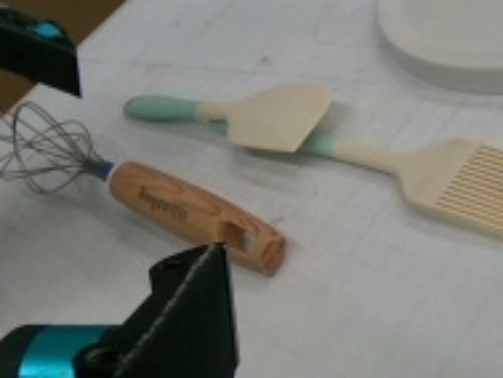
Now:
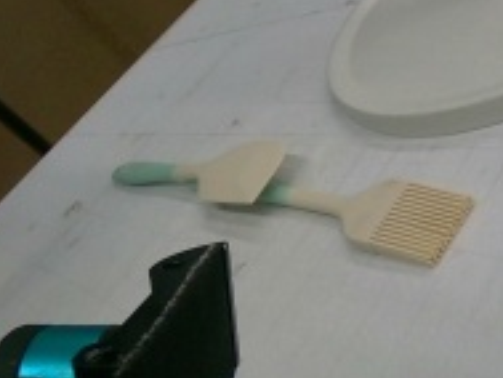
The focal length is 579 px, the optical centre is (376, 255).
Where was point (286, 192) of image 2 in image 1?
[330, 143]
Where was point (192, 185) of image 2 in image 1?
[219, 125]
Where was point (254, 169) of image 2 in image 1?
[295, 113]
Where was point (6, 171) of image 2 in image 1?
out of view
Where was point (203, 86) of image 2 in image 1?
[225, 17]
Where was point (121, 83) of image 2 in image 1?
[129, 7]
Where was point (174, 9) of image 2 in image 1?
out of view
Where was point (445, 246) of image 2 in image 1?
out of view
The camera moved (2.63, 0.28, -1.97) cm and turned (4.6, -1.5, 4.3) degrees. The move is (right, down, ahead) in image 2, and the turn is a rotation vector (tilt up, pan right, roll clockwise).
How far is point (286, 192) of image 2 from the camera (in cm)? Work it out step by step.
Same point in image 1: (330, 143)
Lens distortion: small
With the camera's turn undone = (330, 143) rotated by (-4.6, 1.5, -4.3) degrees = (339, 194)
Shift in x = 339 - 286 = 53 px
Pixels from centre = 339 - 376 = -37 px
Depth = (focal length * move right - pixels from centre * move ahead) / shift = (579 * 2.63 - (-37) * (-1.97)) / 53 = (1522.77 - 72.89) / 53 = 1449.88 / 53 = 27.4 cm
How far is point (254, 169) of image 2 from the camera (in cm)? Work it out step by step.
Same point in image 1: (295, 113)
Lens distortion: small
With the camera's turn undone = (295, 113) rotated by (-4.6, 1.5, -4.3) degrees = (303, 168)
Shift in x = 303 - 254 = 49 px
Pixels from centre = 303 - 376 = -73 px
Depth = (focal length * move right - pixels from centre * move ahead) / shift = (579 * 2.63 - (-73) * (-1.97)) / 49 = (1522.77 - 143.81) / 49 = 1378.96 / 49 = 28.1 cm
